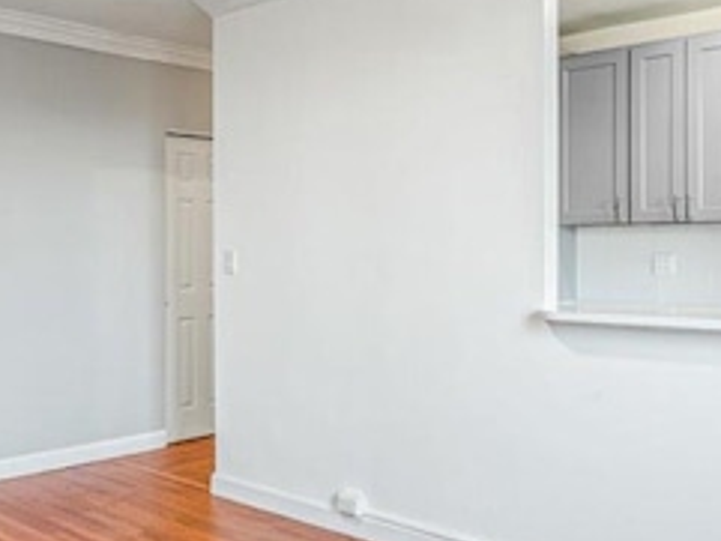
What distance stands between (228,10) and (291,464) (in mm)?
2396

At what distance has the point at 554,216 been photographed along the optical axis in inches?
134

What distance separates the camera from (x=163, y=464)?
209 inches

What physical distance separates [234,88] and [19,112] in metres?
1.38

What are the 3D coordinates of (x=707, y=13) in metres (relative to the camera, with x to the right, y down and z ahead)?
(1.81, -1.36, 4.71)

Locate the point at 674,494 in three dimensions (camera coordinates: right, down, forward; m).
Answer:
(1.06, 0.77, 3.08)

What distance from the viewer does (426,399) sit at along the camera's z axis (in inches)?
149

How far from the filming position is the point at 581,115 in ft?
15.1

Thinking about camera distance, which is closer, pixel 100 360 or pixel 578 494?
pixel 578 494

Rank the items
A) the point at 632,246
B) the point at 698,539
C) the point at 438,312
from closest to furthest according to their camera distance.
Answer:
1. the point at 698,539
2. the point at 438,312
3. the point at 632,246

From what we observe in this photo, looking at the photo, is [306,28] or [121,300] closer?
[306,28]

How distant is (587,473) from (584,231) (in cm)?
199

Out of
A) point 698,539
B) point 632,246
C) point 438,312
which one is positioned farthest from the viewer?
point 632,246

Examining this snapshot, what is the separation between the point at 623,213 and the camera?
4444mm

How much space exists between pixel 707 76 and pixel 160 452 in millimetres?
3876

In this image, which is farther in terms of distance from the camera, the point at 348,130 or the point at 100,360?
the point at 100,360

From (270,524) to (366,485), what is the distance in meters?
0.56

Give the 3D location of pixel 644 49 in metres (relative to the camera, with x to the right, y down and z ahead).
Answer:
(1.37, -1.08, 4.34)

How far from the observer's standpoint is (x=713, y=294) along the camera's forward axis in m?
4.55

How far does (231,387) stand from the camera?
15.3 feet

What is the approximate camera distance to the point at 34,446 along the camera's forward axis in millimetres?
5050

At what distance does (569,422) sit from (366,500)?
1.11m

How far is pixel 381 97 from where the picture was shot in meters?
3.90
